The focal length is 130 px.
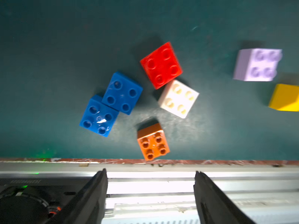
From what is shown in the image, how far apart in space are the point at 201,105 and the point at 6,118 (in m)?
0.225

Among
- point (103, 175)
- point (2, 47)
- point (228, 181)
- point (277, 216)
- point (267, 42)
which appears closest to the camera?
point (103, 175)

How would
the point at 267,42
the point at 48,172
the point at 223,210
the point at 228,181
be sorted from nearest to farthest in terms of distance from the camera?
1. the point at 223,210
2. the point at 267,42
3. the point at 48,172
4. the point at 228,181

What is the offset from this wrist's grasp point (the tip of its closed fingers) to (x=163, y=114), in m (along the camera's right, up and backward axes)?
(0.016, 0.046, -0.061)

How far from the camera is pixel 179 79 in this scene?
0.144m

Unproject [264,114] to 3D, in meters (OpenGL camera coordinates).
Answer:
(0.161, -0.003, -0.173)

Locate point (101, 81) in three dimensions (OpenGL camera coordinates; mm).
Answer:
(-52, 31, -137)

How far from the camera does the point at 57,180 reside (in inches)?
6.71

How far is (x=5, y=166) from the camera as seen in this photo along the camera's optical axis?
0.158 metres

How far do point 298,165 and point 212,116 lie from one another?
19.8cm

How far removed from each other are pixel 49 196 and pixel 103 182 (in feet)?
0.499

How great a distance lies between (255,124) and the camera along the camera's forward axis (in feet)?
0.580

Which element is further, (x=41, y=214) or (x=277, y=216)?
(x=277, y=216)

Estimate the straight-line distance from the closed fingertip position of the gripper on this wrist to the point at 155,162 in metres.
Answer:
0.086

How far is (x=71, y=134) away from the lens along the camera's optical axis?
15.3 centimetres

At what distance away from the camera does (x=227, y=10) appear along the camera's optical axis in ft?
0.414

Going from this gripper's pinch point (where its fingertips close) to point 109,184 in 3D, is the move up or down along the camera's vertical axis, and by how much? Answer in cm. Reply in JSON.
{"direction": "down", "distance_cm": 4.9}

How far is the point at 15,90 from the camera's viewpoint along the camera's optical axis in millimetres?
131

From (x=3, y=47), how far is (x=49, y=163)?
5.01 inches

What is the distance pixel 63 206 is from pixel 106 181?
0.477ft

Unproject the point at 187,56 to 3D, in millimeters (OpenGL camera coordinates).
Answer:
(42, 57, -137)

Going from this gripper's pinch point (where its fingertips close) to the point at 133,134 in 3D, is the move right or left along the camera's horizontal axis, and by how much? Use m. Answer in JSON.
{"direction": "left", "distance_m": 0.022}

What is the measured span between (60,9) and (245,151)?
280 mm

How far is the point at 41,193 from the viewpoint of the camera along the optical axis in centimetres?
17.9

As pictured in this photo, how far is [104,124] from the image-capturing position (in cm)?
13.2

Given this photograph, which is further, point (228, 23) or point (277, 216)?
point (277, 216)

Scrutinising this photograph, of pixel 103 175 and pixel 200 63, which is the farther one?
pixel 200 63
